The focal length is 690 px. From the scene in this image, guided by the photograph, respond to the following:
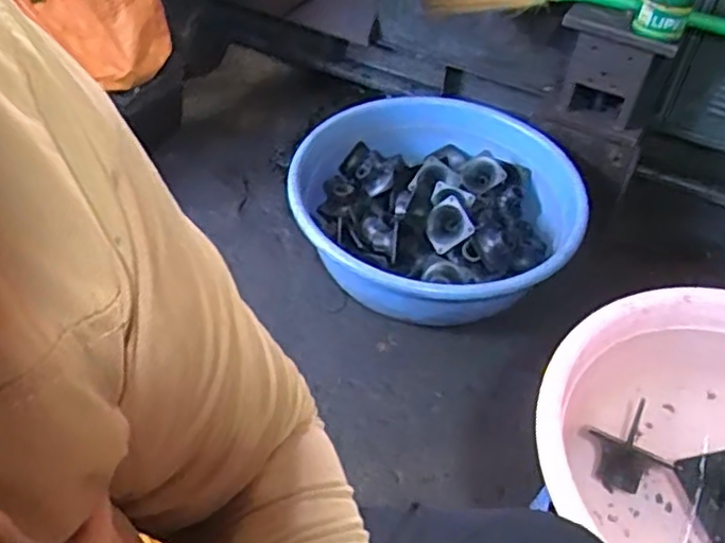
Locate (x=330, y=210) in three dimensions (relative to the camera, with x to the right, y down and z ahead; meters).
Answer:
(-0.071, -0.137, 1.553)

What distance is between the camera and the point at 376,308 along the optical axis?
1.488 m

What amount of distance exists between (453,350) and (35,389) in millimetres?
1347

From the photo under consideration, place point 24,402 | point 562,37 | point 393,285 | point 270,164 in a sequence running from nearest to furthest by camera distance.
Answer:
point 24,402
point 393,285
point 562,37
point 270,164

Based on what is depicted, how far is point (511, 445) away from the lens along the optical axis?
126.1cm

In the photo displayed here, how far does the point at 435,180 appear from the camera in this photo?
1622 millimetres

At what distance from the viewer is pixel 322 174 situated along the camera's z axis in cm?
185.5

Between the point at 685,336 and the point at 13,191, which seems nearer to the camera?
the point at 13,191

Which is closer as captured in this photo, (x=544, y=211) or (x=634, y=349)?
(x=634, y=349)

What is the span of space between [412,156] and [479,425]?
751mm

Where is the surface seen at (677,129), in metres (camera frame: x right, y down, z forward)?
(0.845, -0.380, 1.823)

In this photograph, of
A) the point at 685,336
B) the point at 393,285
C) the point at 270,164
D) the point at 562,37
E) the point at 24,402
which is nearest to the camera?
the point at 24,402

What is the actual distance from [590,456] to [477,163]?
3.426 ft

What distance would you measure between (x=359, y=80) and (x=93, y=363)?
2155mm

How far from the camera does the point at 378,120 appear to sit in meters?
1.857

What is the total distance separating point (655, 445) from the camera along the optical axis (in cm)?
79.8

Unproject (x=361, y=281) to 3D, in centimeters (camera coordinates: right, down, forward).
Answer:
(-0.2, 2.0, 139.9)

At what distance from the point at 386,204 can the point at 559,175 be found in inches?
16.78

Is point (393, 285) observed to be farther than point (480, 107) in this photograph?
No

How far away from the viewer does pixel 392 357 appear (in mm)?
1468

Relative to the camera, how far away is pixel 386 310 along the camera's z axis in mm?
1471

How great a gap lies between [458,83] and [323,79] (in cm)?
47.9

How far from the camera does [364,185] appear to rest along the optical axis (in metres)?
1.645
